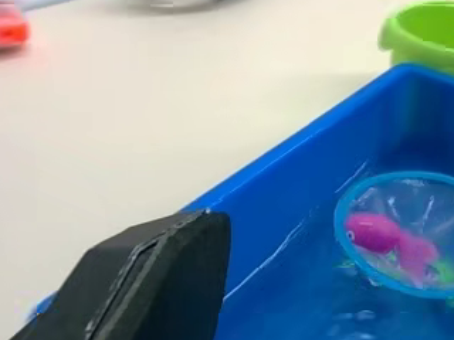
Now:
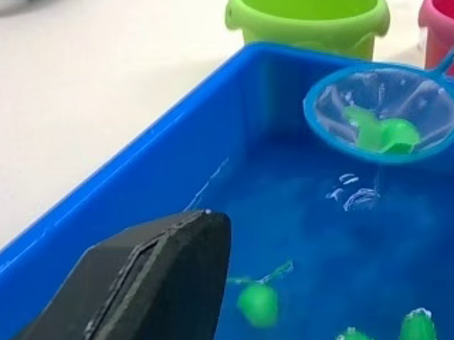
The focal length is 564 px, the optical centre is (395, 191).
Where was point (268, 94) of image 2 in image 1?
[410, 110]
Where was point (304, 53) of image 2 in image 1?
[449, 78]
